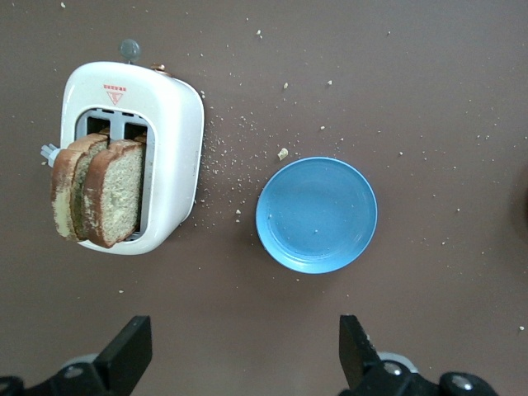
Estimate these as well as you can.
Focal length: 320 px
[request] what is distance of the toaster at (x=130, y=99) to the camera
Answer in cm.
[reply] 33.9
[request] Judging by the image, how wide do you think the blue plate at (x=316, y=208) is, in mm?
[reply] 195
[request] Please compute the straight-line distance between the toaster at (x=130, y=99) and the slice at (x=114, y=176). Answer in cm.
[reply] 8.9
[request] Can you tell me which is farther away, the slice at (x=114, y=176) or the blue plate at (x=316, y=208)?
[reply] blue plate
